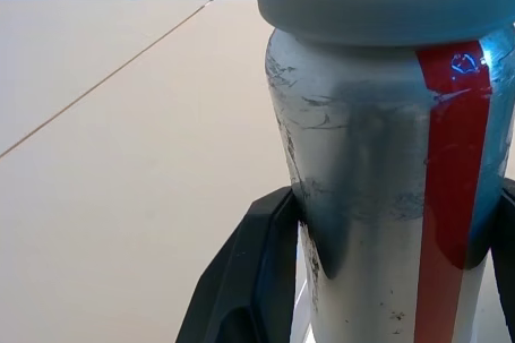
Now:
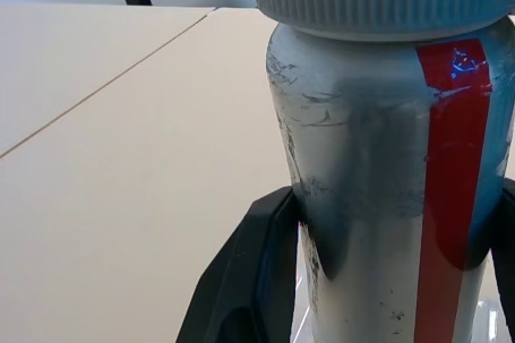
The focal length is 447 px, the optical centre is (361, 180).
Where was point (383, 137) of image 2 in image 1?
moved
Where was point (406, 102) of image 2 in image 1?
moved
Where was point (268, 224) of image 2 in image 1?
on the gripper
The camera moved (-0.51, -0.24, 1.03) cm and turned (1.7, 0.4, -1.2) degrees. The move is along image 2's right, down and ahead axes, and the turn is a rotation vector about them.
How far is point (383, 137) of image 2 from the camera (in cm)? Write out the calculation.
In image 1: it moved, so can't triangulate
Depth: about 8.4 cm
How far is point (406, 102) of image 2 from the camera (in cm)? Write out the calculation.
In image 1: it moved, so can't triangulate
Depth: about 7.9 cm
